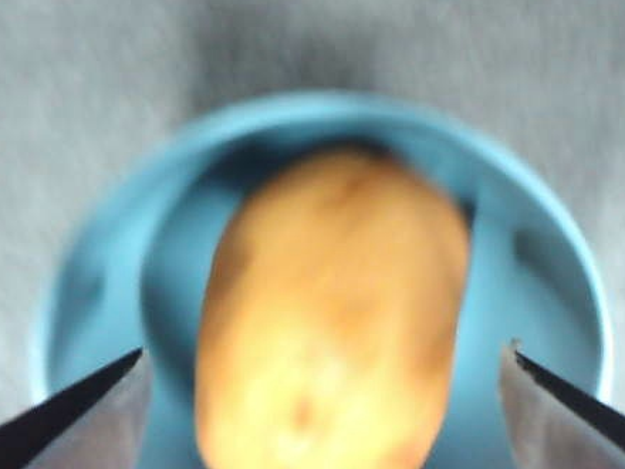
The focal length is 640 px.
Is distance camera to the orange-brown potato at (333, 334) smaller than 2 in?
No.
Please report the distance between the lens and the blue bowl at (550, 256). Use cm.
14.2 cm.
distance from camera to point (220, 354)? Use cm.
13.9 cm.
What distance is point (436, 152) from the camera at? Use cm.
14.3 cm.
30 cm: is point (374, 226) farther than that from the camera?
No.
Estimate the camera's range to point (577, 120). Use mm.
180 mm.
